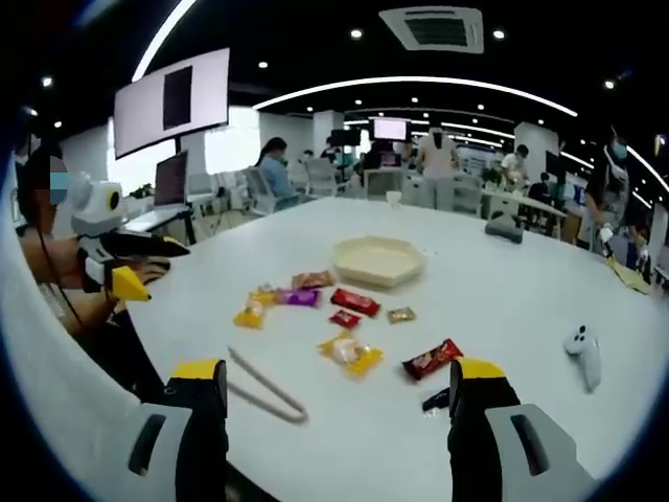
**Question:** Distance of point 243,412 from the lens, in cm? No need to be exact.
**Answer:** about 19 cm

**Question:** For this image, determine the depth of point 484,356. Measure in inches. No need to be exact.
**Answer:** about 10 in

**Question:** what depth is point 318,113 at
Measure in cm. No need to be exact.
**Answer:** about 530 cm

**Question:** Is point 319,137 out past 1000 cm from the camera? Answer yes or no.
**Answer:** no

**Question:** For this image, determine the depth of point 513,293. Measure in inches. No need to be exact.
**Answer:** about 15 in

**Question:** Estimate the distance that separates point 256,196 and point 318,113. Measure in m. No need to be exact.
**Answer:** about 4.66 m

